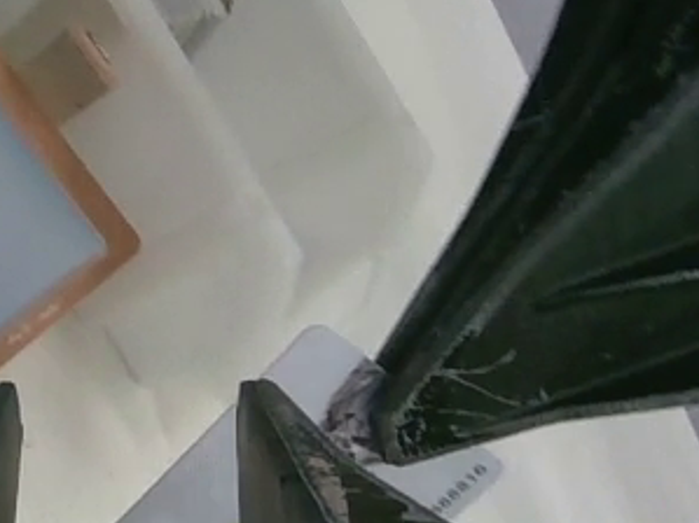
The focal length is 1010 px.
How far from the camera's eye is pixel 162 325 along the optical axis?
0.30 meters

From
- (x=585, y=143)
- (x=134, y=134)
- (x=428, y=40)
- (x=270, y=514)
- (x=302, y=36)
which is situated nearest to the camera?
(x=270, y=514)

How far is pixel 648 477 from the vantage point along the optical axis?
63.3 centimetres

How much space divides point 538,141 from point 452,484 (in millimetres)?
63

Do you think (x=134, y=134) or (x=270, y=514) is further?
(x=134, y=134)

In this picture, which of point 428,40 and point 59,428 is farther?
point 428,40

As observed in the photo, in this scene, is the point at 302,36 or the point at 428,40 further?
the point at 428,40

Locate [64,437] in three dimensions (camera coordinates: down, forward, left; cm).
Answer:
(5.2, 28.5, 8.3)

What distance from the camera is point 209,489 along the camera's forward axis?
0.17m

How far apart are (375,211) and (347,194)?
0.038ft

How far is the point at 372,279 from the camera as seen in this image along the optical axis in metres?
0.47

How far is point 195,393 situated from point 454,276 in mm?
185

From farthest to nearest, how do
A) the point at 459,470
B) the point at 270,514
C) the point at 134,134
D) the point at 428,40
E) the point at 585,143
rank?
the point at 428,40
the point at 134,134
the point at 459,470
the point at 585,143
the point at 270,514

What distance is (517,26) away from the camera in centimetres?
81.3

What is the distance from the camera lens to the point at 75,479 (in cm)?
28.2

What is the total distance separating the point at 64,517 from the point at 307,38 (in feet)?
0.56

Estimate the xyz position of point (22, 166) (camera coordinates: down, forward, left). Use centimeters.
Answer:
(-2.4, 24.0, 8.1)

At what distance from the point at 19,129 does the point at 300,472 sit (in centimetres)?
16.9

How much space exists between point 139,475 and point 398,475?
5.70 inches

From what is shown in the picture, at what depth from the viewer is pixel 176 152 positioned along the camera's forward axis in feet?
0.89

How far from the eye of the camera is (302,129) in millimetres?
356

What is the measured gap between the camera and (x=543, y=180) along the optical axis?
0.540ft

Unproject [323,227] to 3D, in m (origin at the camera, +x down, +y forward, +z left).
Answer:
(-0.012, 0.374, 0.011)
